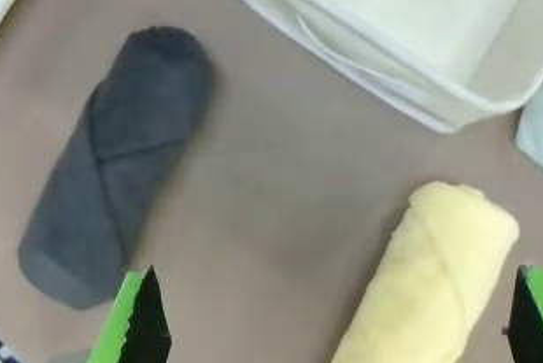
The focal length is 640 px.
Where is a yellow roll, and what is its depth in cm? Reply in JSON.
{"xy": [414, 327], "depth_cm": 41.7}
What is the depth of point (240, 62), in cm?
49.5
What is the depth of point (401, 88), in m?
0.428
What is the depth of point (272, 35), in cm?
49.9
